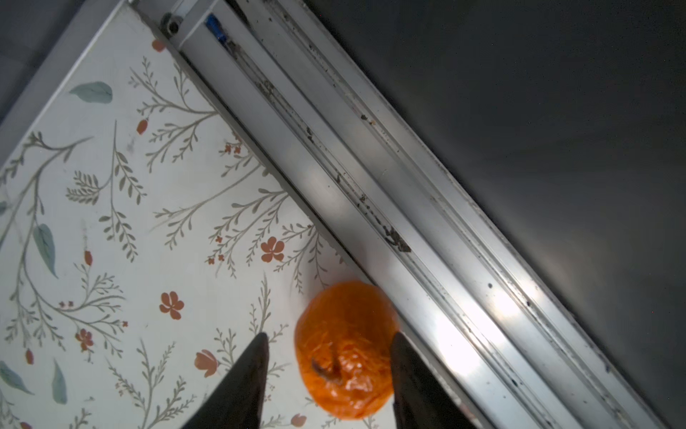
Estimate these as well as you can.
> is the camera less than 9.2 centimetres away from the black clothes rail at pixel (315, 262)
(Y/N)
not found
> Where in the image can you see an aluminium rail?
(371, 186)
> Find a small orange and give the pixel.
(345, 353)
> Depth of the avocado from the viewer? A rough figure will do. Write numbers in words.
can't see any avocado
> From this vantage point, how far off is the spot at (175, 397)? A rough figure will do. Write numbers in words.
fifteen centimetres
